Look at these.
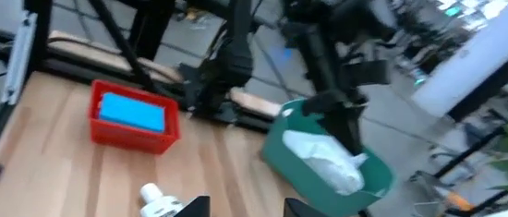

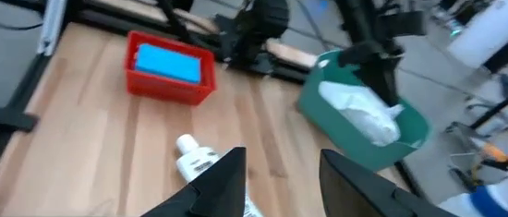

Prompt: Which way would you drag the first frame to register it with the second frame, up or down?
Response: up

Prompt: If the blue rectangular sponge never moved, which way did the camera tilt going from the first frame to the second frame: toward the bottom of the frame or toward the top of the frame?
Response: toward the bottom of the frame

